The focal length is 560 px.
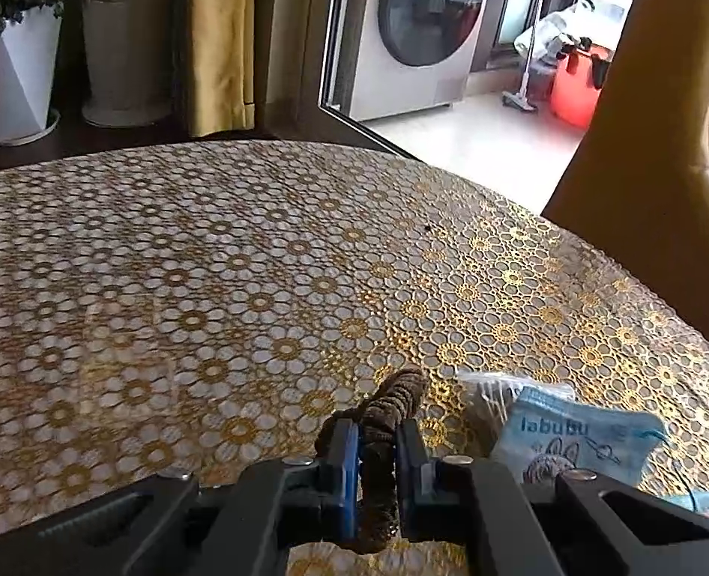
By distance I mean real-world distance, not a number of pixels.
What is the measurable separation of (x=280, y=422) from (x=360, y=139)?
1.236 meters

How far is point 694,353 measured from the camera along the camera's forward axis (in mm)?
396

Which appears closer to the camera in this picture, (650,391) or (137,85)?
(650,391)

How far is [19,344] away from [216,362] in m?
0.138

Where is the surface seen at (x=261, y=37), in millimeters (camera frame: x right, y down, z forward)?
(-262, -694, 1432)

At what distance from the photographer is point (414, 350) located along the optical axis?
0.368 meters

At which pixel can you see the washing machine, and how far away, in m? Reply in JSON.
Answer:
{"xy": [419, 3], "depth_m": 1.624}

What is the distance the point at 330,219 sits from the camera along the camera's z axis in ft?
1.547

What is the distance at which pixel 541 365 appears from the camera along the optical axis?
370 millimetres

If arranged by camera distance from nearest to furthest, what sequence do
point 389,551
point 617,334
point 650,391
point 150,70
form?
1. point 389,551
2. point 650,391
3. point 617,334
4. point 150,70

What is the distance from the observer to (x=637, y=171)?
25.91 inches

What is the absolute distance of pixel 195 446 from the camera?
29.3 cm

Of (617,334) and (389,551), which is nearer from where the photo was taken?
(389,551)

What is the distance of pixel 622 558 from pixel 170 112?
1725mm

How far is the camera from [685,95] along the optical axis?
583 mm

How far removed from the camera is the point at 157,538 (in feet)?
0.237

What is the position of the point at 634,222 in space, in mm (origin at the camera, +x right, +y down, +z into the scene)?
(368, -88, 674)

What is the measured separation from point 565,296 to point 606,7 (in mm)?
2348
